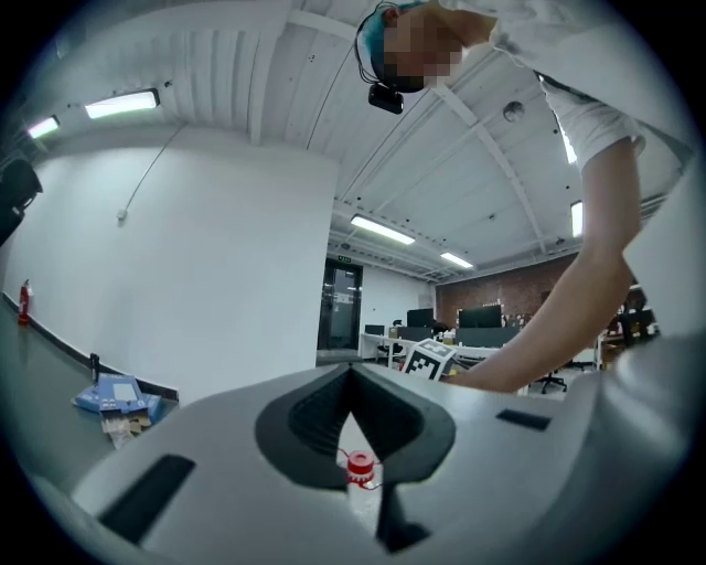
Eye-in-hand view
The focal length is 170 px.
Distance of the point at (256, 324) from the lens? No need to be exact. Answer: 1.1 meters
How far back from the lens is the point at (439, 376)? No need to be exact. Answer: 0.2 meters
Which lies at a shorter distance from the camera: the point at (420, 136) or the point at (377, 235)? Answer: the point at (420, 136)
